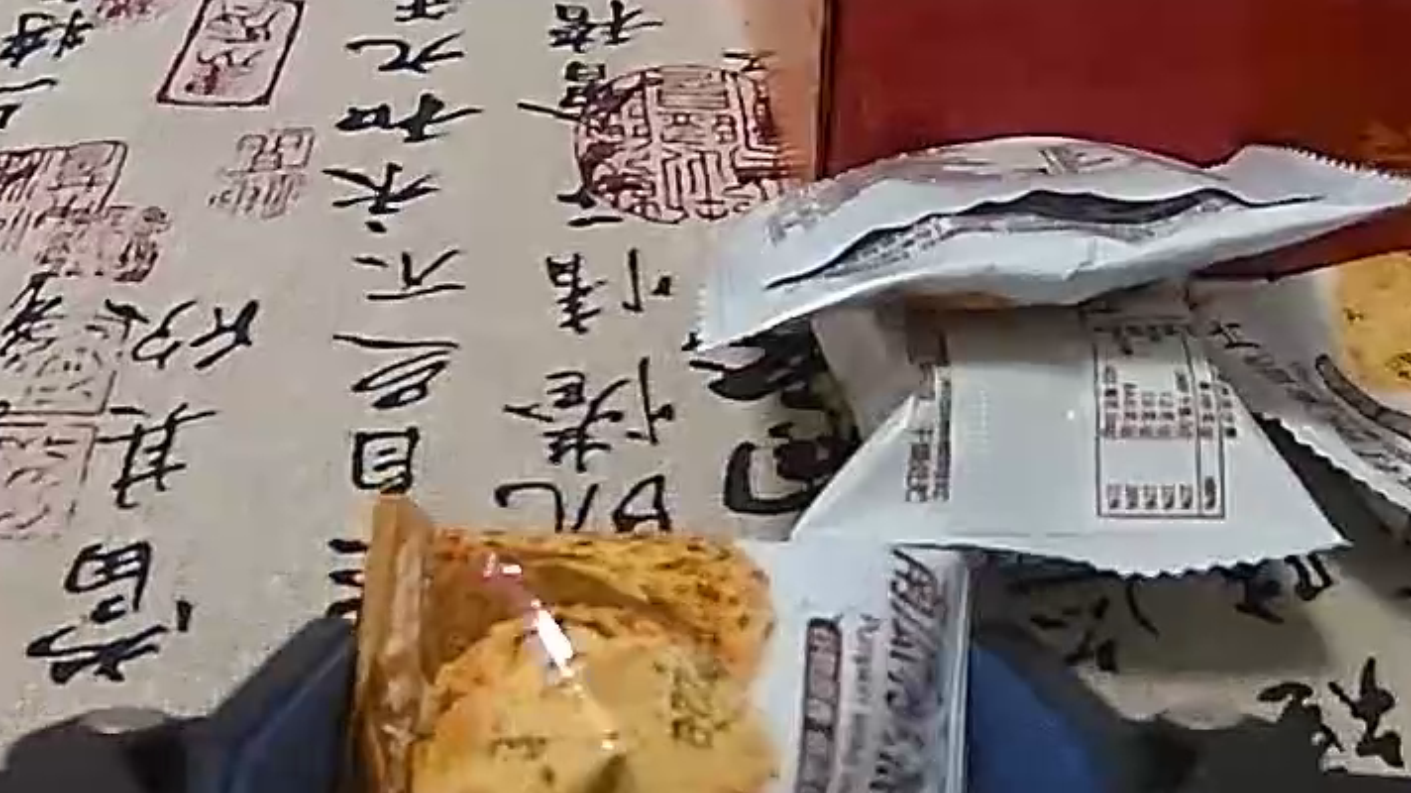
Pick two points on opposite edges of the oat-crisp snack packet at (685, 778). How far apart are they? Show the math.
Actual size ~ 5.6 cm
Edge pixels: (349, 765), (960, 789)
Size in the image = sqrt((960 - 349)**2 + (789 - 765)**2) = 611 px
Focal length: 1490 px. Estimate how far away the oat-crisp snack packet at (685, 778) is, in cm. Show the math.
Distance = focal length * actual size / size in the image = 1490 * 5.6 / 611 = 13.7 cm
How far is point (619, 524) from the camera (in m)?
0.192
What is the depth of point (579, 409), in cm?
21.0
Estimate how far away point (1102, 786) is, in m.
0.104
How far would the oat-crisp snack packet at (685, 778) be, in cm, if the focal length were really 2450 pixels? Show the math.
Distance = focal length * actual size / size in the image = 2450 * 5.6 / 611 = 22.5 cm
